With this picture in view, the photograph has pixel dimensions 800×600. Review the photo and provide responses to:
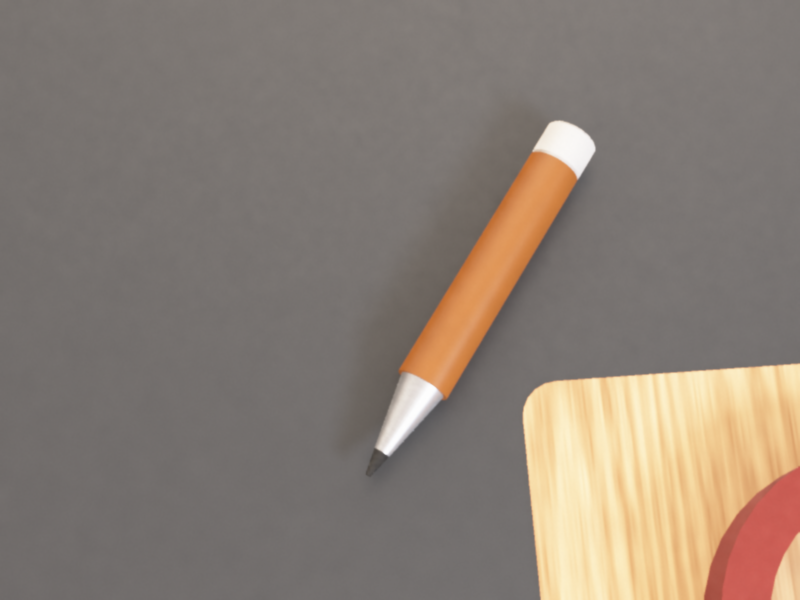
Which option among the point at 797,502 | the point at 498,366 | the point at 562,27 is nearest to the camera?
the point at 797,502

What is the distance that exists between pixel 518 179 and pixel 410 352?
2.62 inches

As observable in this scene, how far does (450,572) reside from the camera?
1.363ft

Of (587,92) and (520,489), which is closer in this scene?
(520,489)

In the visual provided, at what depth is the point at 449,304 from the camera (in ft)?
1.386

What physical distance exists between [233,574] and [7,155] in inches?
6.24

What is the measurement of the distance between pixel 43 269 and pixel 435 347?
0.431 ft

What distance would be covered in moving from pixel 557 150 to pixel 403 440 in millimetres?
105

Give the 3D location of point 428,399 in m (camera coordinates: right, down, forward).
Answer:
(0.009, 0.030, 0.416)

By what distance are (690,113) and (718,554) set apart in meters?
0.147

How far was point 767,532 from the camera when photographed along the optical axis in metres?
0.395

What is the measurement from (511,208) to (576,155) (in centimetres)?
2.8

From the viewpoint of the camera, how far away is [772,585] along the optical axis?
39.1cm

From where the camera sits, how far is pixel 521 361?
17.07 inches

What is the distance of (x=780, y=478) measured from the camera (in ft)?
1.341

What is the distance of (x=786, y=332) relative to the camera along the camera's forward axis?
1.433 feet

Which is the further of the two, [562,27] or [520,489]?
[562,27]

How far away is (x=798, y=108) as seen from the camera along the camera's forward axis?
0.458m

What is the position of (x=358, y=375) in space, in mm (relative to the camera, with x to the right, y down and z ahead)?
(-13, 24, 432)

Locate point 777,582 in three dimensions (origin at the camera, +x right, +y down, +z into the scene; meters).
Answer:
(0.115, 0.086, 0.415)

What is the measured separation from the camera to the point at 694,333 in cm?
43.6

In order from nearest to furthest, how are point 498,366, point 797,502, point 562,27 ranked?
1. point 797,502
2. point 498,366
3. point 562,27
